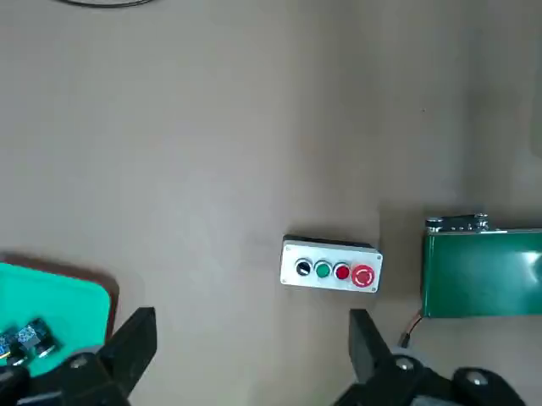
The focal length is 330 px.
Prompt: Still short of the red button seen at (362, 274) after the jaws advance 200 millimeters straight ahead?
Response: Yep.

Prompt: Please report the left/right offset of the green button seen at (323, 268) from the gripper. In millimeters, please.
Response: Right: 87 millimeters.

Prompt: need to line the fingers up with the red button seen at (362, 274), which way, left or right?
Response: Right.

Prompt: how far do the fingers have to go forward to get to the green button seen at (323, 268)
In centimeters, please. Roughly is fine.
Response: 39 centimeters.

